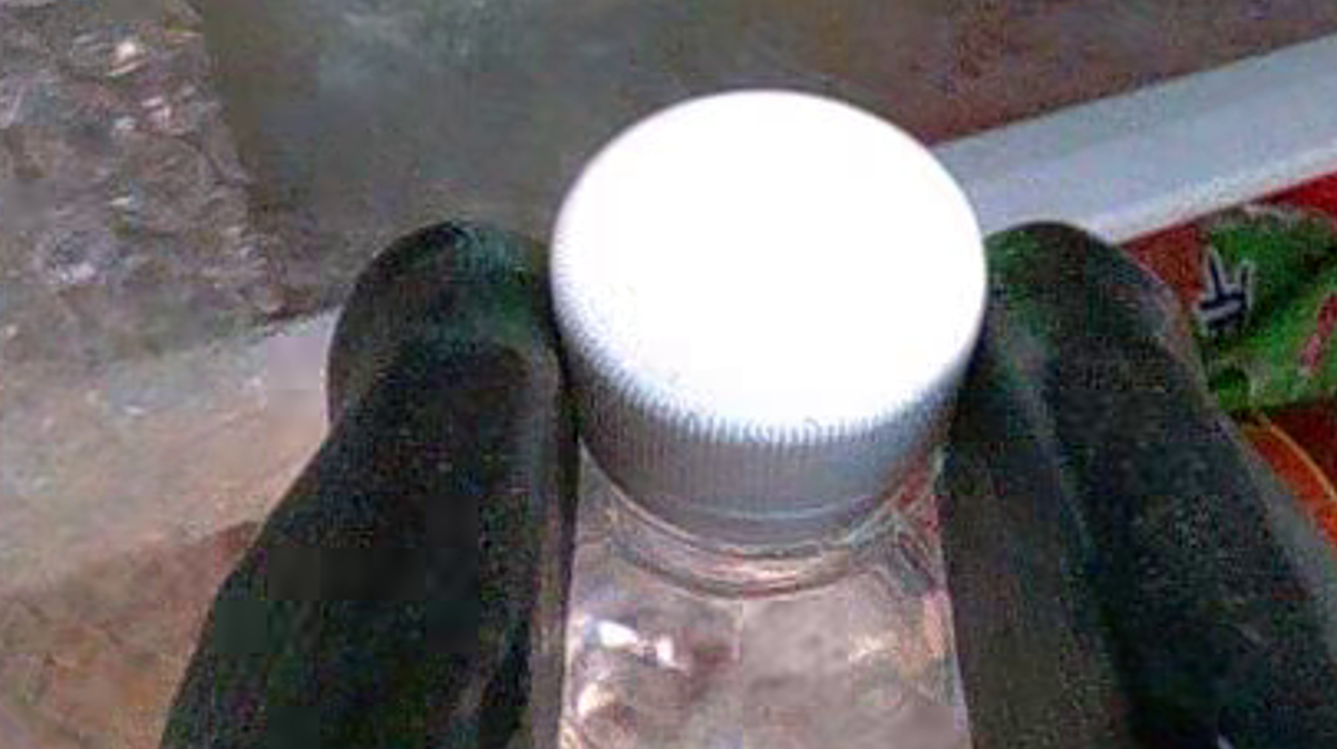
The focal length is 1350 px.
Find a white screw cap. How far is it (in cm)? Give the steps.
Position in the image: (764, 255)
Edge pixels: (769, 94), (769, 542)
Size in the image = 542 - 94 = 448 px
True size ≈ 3.1 cm
Distance from the camera = focal length * true size / size in the image = 1350 * 3.1 / 448 = 9.3 cm
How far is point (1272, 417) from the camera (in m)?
0.437
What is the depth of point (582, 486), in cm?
9.4
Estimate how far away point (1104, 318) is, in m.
0.081
